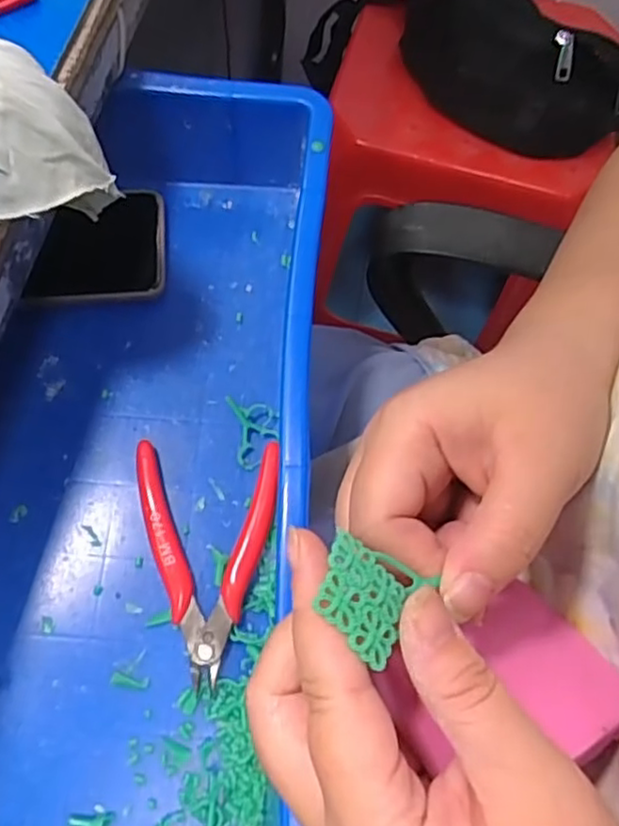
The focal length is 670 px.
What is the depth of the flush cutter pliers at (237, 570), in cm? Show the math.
Edge pixels: (275, 442), (197, 687)
True size across the view ≈ 13.0 cm
Size in the image = √((275 - 197)² + (687 - 442)²) = 257 px
Distance from the camera = focal length × true size / size in the image = 670 × 13.0 / 257 = 33.9 cm
